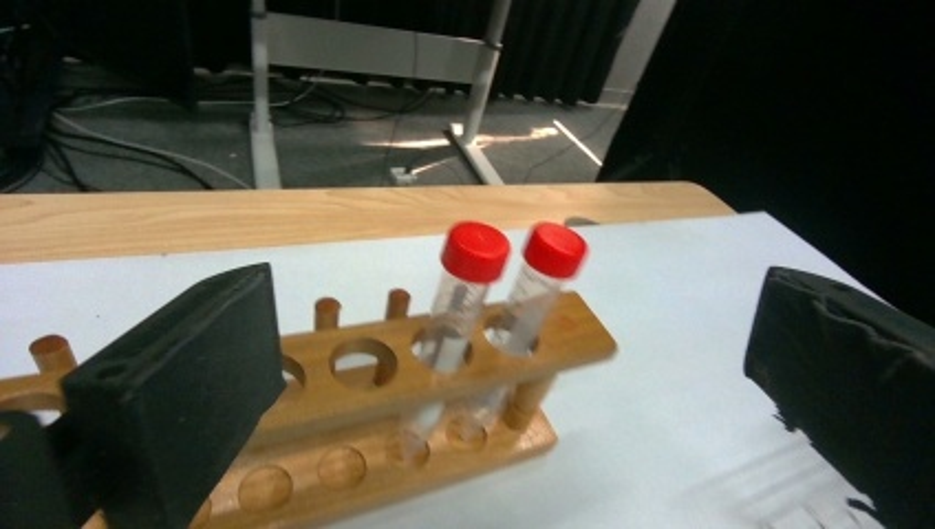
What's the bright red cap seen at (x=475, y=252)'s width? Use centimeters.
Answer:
1.9 cm
